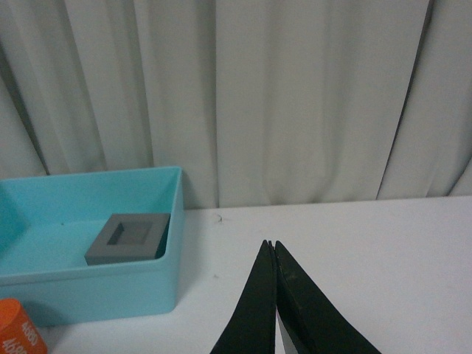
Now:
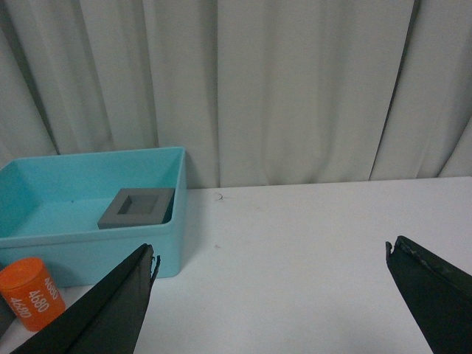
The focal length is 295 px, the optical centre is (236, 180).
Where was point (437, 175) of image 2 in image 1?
[448, 194]
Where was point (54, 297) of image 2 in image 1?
[33, 343]
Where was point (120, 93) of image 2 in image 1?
[112, 110]
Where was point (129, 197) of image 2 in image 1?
[121, 224]
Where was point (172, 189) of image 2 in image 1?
[168, 214]
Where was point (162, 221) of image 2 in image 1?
[156, 254]
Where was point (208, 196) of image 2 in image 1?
[206, 218]
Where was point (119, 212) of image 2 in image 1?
[109, 242]
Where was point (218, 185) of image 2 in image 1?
[217, 205]
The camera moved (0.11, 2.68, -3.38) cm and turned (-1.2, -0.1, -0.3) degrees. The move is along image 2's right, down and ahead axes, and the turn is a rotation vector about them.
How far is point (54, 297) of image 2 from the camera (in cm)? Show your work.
Same point in image 1: (33, 343)
Lens distortion: small
Corrected for the turn = (33, 343) rotated by (1.2, 0.1, 0.3) degrees = (35, 334)
Shift in y = 334 - 297 = 37 px
Pixels from centre = 334 - 180 = 154 px
Depth = (focal length * move down - pixels from centre * move ahead) / shift = (295 * 2.68 - 154 * (-3.38)) / 37 = (790.6 - (-520.52)) / 37 = 1311.12 / 37 = 35.4 cm
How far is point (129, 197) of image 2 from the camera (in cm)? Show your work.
Same point in image 1: (121, 224)
Lens distortion: small
Corrected for the turn = (121, 224) rotated by (1.2, 0.1, 0.3) degrees = (122, 217)
Shift in y = 217 - 197 = 20 px
Pixels from centre = 217 - 180 = 37 px
Depth = (focal length * move down - pixels from centre * move ahead) / shift = (295 * 2.68 - 37 * (-3.38)) / 20 = (790.6 - (-125.06)) / 20 = 915.66 / 20 = 45.8 cm
